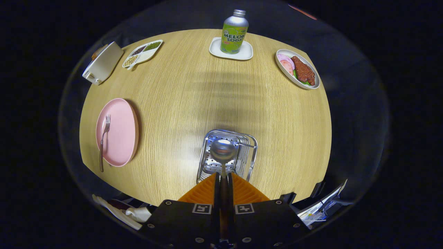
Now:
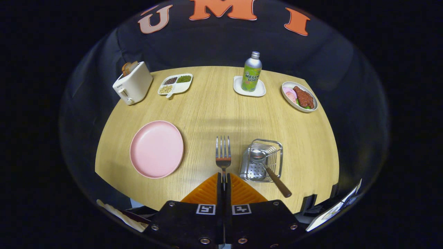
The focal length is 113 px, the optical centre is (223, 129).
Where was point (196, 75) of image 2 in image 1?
[167, 41]
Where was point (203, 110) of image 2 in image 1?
[164, 77]
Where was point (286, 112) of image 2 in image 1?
[276, 84]
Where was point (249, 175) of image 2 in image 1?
[213, 168]
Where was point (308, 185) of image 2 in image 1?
[288, 181]
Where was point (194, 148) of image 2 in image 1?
[150, 129]
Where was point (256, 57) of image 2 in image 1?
[241, 15]
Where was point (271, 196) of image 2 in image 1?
hidden
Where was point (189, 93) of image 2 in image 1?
[154, 60]
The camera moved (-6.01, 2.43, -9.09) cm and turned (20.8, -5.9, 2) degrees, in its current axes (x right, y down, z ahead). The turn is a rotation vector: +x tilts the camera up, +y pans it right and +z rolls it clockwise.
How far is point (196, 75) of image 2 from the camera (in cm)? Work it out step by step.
Same point in image 1: (167, 41)
Lens distortion: too large to triangulate
Depth ≈ 50.3 cm
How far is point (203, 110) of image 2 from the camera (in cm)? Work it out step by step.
Same point in image 1: (164, 77)
Lens distortion: too large to triangulate
Depth ≈ 38.7 cm
